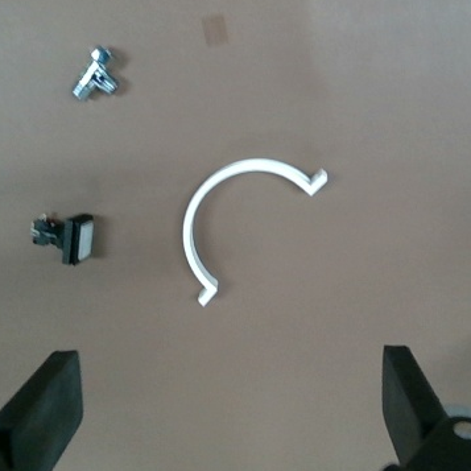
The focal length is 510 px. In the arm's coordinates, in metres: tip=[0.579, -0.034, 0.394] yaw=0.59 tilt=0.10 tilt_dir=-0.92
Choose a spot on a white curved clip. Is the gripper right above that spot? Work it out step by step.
White curved clip: at (257, 165)
Spot straight below the gripper: (254, 155)
Gap right in the image ~ 0.003 m
Gap up in the image ~ -0.009 m
Image right, in the arm's axes = (cos(yaw), sin(yaw)) = (cos(0.59), sin(0.59)) = (0.831, 0.556)
Image up, in the arm's axes = (-sin(yaw), cos(yaw)) = (-0.556, 0.831)
Move = gap right * image right + gap up * image up = 0.003 * (0.831, 0.556) + (-0.009) * (-0.556, 0.831) = (0.007, -0.006) m
Goal = tip + move = (0.579, -0.034) + (0.007, -0.006) = (0.586, -0.040) m
Length of the move = sqrt(0.007**2 + (-0.006)**2) = 0.009 m
Lined up (within 0.02 m)? 0.009 < 0.02, so yes
